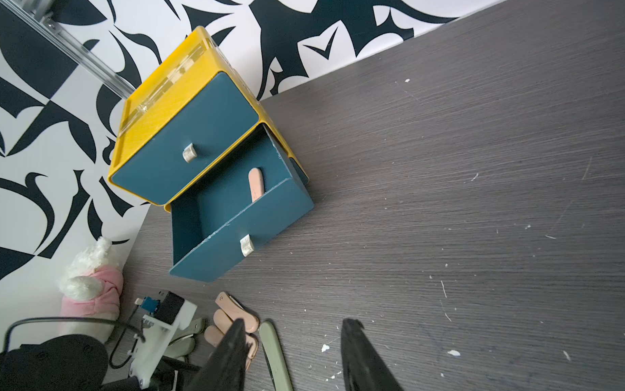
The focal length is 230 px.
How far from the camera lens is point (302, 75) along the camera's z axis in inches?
23.34

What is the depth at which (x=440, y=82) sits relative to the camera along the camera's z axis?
0.390 m

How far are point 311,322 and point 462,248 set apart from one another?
0.665 ft

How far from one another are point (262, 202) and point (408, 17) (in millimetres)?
466

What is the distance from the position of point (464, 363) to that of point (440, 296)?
5.7 centimetres

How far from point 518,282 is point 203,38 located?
18.22 inches

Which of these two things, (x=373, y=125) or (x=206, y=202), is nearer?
(x=206, y=202)

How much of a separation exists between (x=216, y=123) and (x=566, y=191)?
1.261 ft

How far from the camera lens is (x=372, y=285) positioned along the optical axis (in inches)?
11.47

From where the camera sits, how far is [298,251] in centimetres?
36.1

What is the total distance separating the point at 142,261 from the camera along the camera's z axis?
55.2 cm

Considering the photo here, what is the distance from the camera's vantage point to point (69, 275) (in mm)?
471

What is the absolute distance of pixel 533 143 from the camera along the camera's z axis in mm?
287

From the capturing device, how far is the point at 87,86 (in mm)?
598

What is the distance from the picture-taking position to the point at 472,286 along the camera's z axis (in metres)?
0.249

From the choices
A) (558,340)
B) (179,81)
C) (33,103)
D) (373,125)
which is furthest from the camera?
(33,103)

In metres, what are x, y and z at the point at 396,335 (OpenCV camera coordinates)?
(0.093, 0.145, 0.257)

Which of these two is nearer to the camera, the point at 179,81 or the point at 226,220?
the point at 179,81

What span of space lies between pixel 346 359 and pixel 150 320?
0.291 m

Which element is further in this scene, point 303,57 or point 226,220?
point 303,57

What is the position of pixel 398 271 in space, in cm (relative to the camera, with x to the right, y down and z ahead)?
(10.5, 8.8, 28.5)

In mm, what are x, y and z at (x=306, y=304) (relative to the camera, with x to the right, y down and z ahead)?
(-10, 143, 317)

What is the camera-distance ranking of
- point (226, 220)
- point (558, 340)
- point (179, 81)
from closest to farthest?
1. point (558, 340)
2. point (179, 81)
3. point (226, 220)
